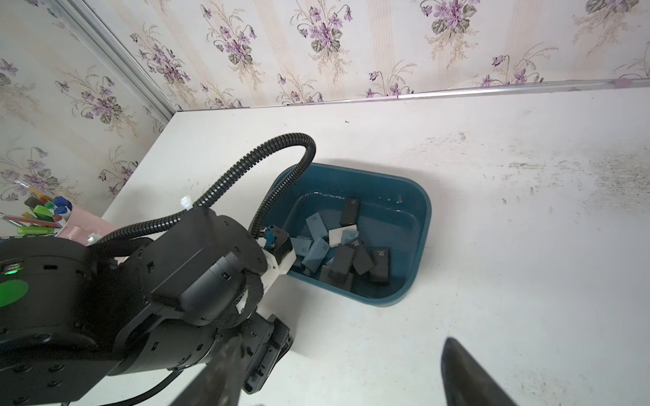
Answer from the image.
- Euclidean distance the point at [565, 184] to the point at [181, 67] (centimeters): 82.2
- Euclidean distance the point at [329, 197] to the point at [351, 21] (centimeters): 31.3
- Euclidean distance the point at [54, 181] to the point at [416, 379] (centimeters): 79.8
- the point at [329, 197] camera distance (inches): 18.4
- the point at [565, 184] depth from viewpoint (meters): 0.361
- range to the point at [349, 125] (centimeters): 55.3
